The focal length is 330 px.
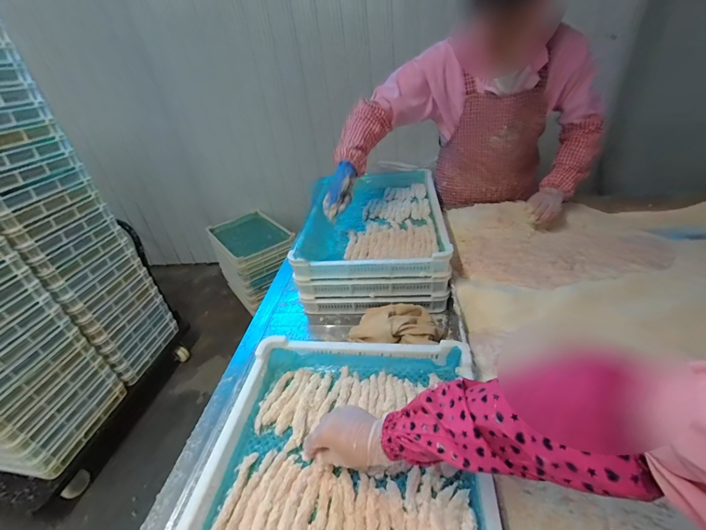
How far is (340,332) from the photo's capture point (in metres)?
0.827

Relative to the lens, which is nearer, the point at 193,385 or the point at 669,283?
the point at 669,283

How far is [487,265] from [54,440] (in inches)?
66.68

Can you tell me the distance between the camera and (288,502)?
446 millimetres

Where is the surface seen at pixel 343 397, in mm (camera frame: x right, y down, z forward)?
(-17, 232, 575)

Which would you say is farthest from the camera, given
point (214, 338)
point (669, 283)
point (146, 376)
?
point (214, 338)

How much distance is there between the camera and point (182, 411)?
1.700m

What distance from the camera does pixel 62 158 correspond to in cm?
130.5

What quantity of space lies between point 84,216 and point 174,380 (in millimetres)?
986

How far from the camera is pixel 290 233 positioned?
2.244 metres

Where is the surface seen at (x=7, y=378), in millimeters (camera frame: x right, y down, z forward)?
(-1184, 390, 1127)

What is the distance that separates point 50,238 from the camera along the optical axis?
1.265 m

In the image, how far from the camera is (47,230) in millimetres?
1254

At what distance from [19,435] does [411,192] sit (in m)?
1.613

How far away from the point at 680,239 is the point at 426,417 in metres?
1.063

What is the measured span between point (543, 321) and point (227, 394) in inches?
27.21

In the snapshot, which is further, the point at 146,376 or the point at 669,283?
the point at 146,376

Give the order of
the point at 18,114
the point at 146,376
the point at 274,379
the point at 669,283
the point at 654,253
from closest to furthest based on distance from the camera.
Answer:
the point at 274,379 < the point at 669,283 < the point at 654,253 < the point at 18,114 < the point at 146,376

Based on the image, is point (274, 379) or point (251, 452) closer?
point (251, 452)

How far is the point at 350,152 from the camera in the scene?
907mm

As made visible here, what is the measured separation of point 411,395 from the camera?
0.566 m

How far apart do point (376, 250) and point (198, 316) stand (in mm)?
1891

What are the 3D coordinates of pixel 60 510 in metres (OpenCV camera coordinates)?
(-1.167, 0.978, 1.310)
